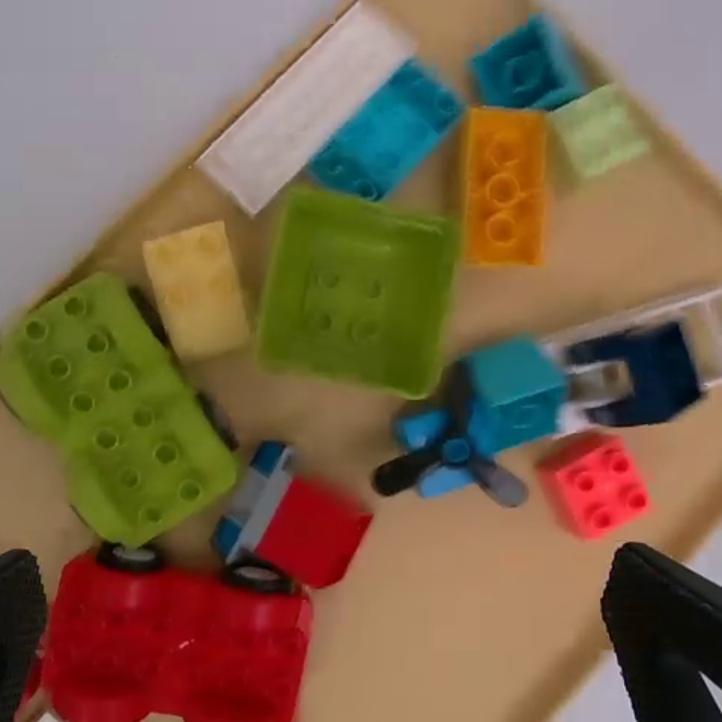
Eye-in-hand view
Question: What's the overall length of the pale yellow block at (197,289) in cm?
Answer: Roughly 5.1 centimeters.

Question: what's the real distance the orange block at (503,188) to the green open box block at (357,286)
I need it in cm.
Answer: Roughly 7.3 centimeters.

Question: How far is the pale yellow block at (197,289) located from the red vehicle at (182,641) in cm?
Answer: Roughly 13.2 centimeters.

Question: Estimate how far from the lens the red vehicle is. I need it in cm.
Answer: Roughly 21.5 centimeters.

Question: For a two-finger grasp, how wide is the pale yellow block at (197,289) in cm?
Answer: Roughly 3.3 centimeters.

